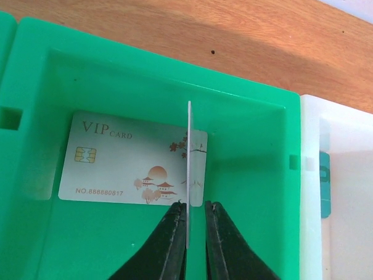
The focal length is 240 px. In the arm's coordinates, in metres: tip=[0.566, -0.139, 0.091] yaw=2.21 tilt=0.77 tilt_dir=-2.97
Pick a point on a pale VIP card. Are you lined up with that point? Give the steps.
Pale VIP card: pixel (123, 162)
Going straight down, the gripper lands at: (155, 202)
Gap right in the picture ≈ -0.022 m
Gap up in the picture ≈ 0.024 m
Picture right, in the arm's axes = (cos(yaw), sin(yaw)) = (cos(2.21), sin(2.21)) = (-0.597, 0.803)
Picture up, in the arm's axes = (-sin(yaw), cos(yaw)) = (-0.803, -0.597)
Move = gap right × picture right + gap up × picture up = -0.022 × (-0.597, 0.803) + 0.024 × (-0.803, -0.597) = (-0.006, -0.032) m
Goal = tip + move = (0.566, -0.139) + (-0.006, -0.032) = (0.560, -0.171) m
Distance to move = √((-0.006)² + (-0.032)²) = 0.033 m
Lined up (within 0.02 m)? 0.033 ≥ 0.02, so no
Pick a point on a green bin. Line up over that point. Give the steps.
Green bin: pixel (246, 122)
Going straight down, the gripper lands at: (155, 202)
Gap right in the picture ≈ 0.038 m
Gap up in the picture ≈ 0.046 m
Picture right, in the arm's axes = (cos(yaw), sin(yaw)) = (cos(2.21), sin(2.21)) = (-0.597, 0.803)
Picture up, in the arm's axes = (-sin(yaw), cos(yaw)) = (-0.803, -0.597)
Move = gap right × picture right + gap up × picture up = 0.038 × (-0.597, 0.803) + 0.046 × (-0.803, -0.597) = (-0.060, 0.003) m
Goal = tip + move = (0.566, -0.139) + (-0.060, 0.003) = (0.506, -0.136) m
Distance to move = √((-0.060)² + 0.003²) = 0.060 m
Lined up before the move (within 0.02 m)? 0.060 ≥ 0.02, so no
